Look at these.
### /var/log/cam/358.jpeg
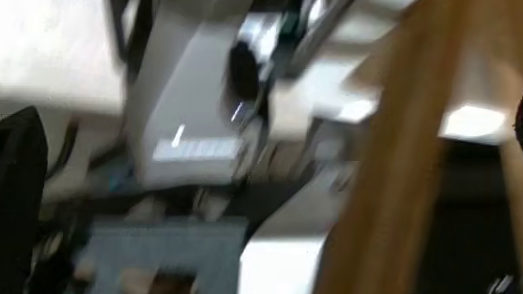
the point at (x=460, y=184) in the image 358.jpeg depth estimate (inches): 17.1
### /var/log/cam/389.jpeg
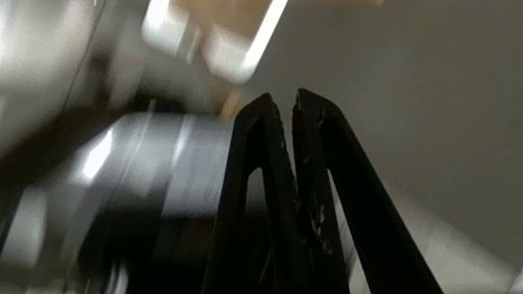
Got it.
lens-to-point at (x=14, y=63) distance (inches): 36.0
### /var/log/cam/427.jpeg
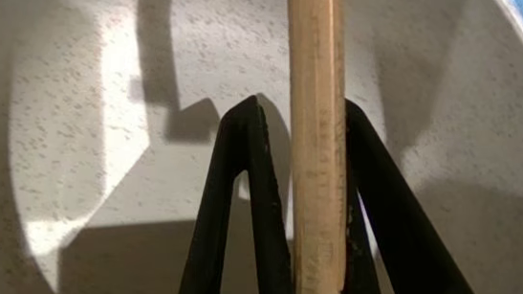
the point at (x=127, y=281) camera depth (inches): 5.5
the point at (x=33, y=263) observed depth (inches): 5.3
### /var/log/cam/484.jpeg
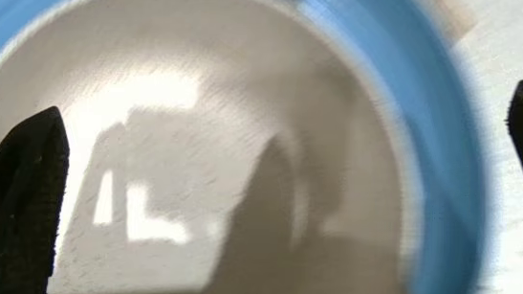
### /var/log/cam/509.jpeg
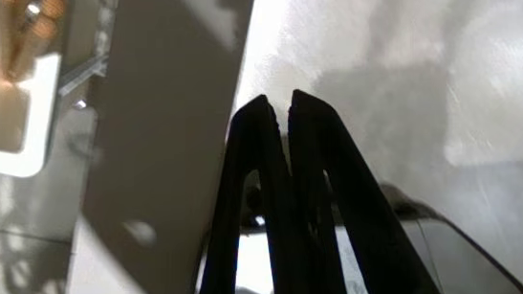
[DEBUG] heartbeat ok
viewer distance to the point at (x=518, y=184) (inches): 38.3
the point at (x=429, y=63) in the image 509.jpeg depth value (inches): 36.1
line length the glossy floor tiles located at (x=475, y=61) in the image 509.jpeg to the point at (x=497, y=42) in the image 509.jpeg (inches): 1.6
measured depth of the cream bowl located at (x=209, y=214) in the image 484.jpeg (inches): 7.6
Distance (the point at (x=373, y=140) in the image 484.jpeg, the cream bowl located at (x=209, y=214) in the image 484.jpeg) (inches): 2.2
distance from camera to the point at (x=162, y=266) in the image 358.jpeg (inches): 16.0
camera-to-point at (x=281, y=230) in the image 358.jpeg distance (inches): 15.6
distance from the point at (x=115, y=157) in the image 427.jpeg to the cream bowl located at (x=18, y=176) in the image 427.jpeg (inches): 0.8
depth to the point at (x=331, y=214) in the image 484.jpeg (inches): 7.4
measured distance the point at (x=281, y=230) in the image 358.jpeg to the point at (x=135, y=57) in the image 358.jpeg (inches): 13.7
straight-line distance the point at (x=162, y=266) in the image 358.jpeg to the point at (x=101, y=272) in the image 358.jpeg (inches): 1.7
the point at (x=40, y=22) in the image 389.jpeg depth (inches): 36.0
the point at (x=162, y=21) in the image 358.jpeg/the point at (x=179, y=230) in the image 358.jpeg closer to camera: point at (x=179, y=230) in the image 358.jpeg
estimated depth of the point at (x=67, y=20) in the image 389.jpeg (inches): 36.7
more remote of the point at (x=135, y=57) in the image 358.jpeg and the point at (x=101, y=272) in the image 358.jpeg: point at (x=135, y=57) in the image 358.jpeg
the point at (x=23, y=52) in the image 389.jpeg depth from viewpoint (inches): 36.1
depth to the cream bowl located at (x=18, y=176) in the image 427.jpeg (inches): 5.3
